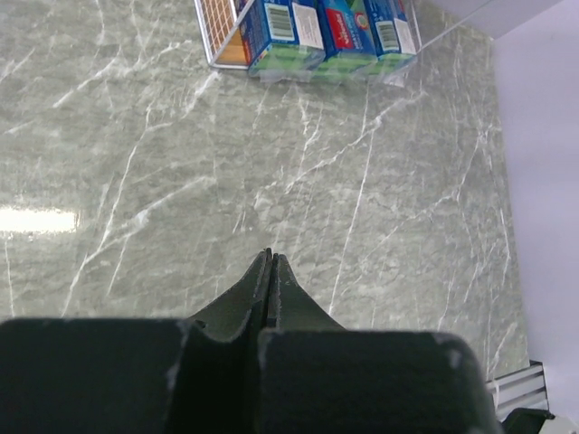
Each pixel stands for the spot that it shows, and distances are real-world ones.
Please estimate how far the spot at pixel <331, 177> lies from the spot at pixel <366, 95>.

The straight-line distance between the spot at pixel <331, 177> and the spot at pixel <366, 95> is 161 millimeters.

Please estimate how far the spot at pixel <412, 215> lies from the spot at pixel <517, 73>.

The straight-line distance between the spot at pixel <412, 215> and the spot at pixel <517, 73> is 462 millimeters.

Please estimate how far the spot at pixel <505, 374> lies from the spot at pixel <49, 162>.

The straight-line distance between the spot at pixel <505, 374> and the spot at pixel <49, 162> is 772 millimeters.

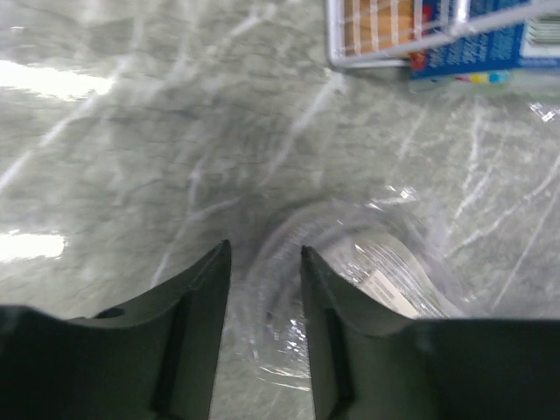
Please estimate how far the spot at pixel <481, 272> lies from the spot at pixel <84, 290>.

The straight-line distance between the spot at pixel <481, 272> and the spot at pixel <84, 290> is 297 millimeters.

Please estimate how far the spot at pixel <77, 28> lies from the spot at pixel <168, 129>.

The straight-line distance between the spot at pixel <77, 28> and the spot at pixel <168, 129> is 53 millimeters.

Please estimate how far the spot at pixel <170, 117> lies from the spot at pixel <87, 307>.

The straight-line distance between the spot at pixel <170, 117> and the spot at pixel <87, 307> is 103 millimeters.

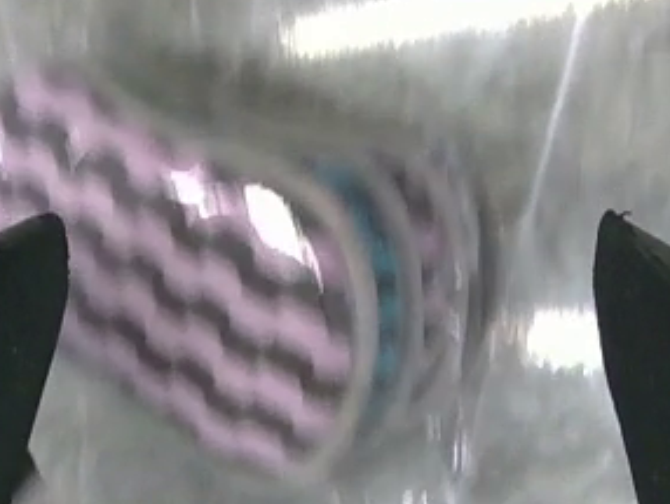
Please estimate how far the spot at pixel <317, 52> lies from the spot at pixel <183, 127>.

The straight-line distance between the spot at pixel <317, 52> and the spot at pixel <183, 127> is 48 millimeters.

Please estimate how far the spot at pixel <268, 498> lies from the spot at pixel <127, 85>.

The straight-line distance between the spot at pixel <268, 498> and the spot at pixel <127, 85> is 151 millimeters.

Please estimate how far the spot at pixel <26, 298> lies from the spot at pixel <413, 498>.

The straight-line distance between the spot at pixel <26, 298> and the spot at pixel <413, 498> is 185 millimeters.

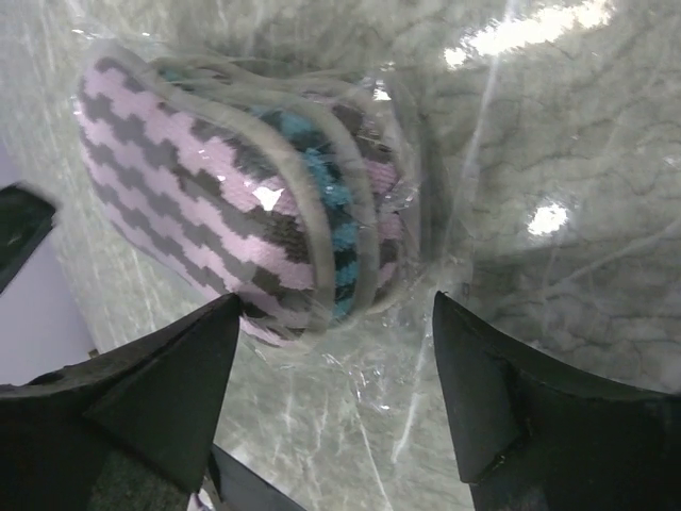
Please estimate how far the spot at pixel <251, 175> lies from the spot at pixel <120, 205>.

The straight-line distance between the spot at pixel <251, 175> and the spot at pixel <120, 205> is 100 millimeters.

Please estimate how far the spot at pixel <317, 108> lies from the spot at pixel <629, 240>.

The straight-line distance between the spot at pixel <317, 108> and the spot at pixel <629, 240> is 94 millimeters.

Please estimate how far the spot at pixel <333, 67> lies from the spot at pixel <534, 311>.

The straight-line distance between the spot at pixel <333, 67> and the spot at pixel <534, 311> is 110 millimeters.

